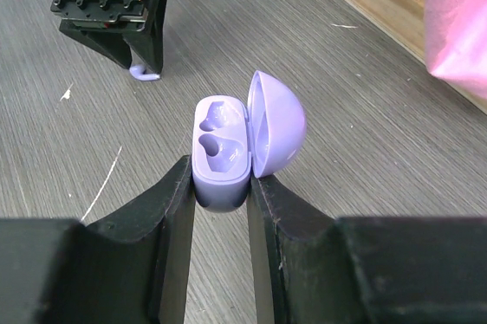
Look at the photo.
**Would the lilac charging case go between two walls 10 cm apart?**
Yes.

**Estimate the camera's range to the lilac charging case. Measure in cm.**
12.3 cm.

